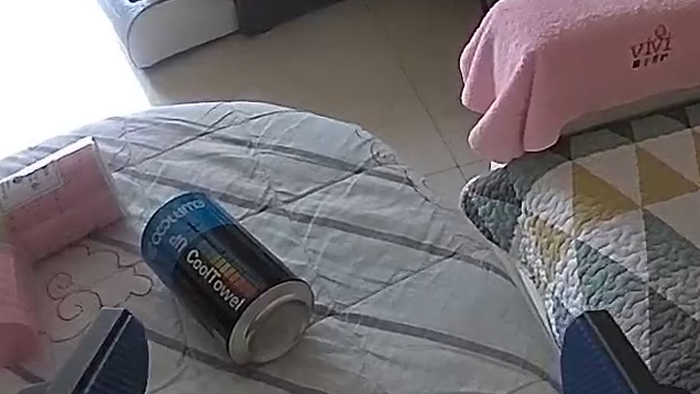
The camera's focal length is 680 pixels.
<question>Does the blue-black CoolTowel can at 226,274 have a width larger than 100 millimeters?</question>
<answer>No</answer>
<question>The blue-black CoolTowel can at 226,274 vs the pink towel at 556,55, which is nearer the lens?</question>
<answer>The blue-black CoolTowel can</answer>
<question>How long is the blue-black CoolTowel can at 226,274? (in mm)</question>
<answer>Around 125 millimeters</answer>
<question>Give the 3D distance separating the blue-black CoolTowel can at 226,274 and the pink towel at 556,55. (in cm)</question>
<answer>Around 65.6 centimeters</answer>
